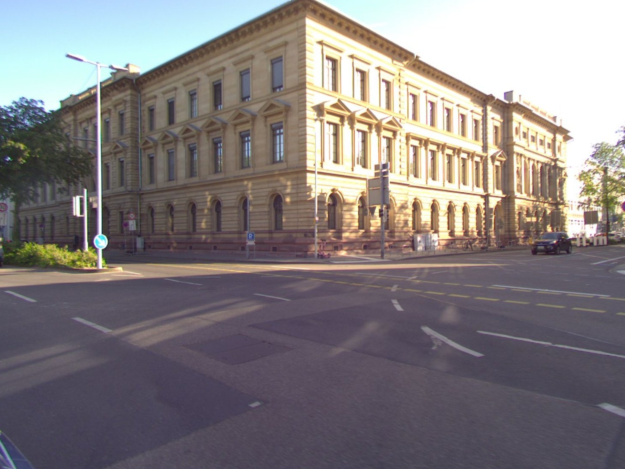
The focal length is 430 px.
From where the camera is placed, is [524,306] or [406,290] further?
[406,290]

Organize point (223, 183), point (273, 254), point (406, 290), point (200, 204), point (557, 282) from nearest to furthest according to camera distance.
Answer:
point (406, 290) → point (557, 282) → point (273, 254) → point (223, 183) → point (200, 204)

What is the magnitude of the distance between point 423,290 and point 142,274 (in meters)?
11.3

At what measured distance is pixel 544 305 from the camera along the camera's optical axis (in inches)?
320

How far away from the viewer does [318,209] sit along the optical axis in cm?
2834

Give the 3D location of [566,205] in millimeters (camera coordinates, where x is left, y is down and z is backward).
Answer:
(-39600, -4422, -63980)

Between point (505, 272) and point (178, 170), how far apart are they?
29.9 meters

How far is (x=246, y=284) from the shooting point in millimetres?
12575

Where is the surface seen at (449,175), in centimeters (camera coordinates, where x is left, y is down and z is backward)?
(-1369, -572, -4165)

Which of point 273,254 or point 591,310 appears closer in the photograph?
point 591,310

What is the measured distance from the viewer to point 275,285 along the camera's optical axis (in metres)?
12.5

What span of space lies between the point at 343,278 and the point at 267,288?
141 inches

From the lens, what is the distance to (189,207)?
1467 inches

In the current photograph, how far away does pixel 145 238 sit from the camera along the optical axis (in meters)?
41.6

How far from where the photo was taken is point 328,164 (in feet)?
95.4

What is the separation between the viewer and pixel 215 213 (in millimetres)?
35092

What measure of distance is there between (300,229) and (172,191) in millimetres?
15842

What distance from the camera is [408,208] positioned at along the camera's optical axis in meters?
35.6

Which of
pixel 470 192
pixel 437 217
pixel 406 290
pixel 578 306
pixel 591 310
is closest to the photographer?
pixel 591 310

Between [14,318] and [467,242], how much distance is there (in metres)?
41.1

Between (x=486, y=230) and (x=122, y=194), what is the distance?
125 feet

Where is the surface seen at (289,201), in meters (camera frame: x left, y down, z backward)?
(1.48, -2.19, -28.66)

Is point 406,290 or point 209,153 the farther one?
point 209,153
